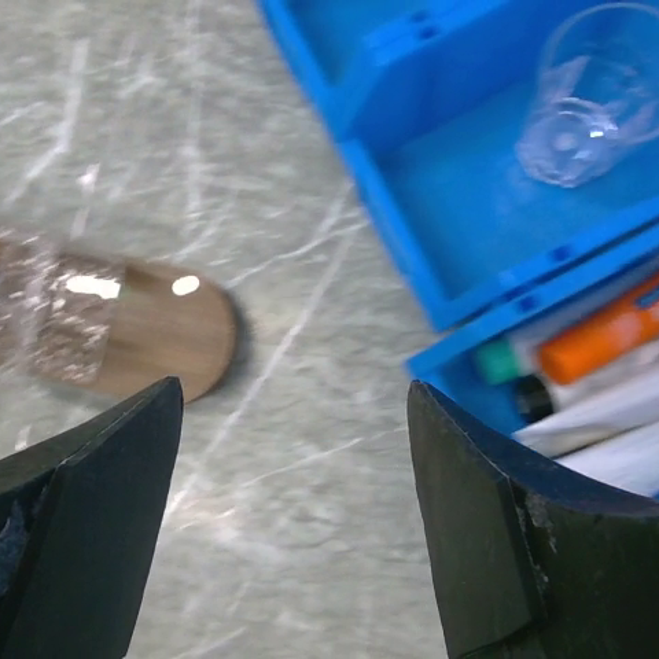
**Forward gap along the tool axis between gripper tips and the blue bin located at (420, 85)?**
Around 24.6cm to go.

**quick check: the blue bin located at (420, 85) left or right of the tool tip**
Should be right.

